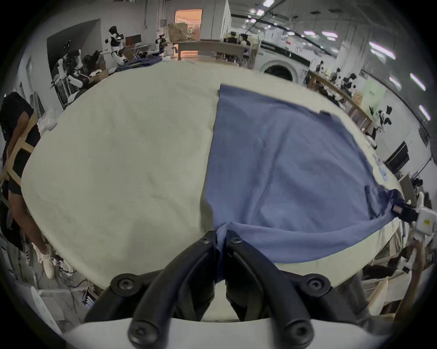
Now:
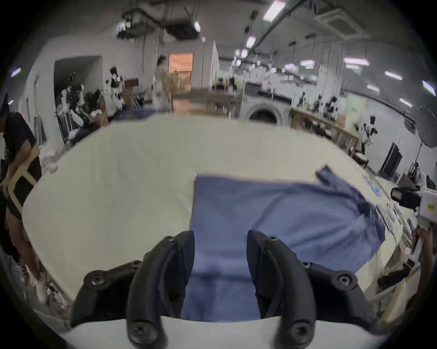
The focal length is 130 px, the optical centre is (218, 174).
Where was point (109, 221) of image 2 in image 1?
[109, 156]
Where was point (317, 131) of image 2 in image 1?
[332, 100]
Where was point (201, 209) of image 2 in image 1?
[218, 137]
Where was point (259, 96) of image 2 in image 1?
[275, 52]
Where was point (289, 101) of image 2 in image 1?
[307, 63]
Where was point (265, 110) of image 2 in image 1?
[281, 67]
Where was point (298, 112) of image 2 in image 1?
[316, 75]
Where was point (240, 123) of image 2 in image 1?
[254, 72]
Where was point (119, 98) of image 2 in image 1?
[121, 55]
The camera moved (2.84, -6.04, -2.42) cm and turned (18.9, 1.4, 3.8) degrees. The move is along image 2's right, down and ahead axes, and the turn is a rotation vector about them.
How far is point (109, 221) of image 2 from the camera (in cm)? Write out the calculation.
In image 1: (109, 156)
Lens distortion: too large to triangulate
Depth by eye ≈ 19.5 cm
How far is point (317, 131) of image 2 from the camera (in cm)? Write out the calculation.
In image 1: (332, 100)
Lens distortion: too large to triangulate
Depth by eye ≈ 324.6 cm
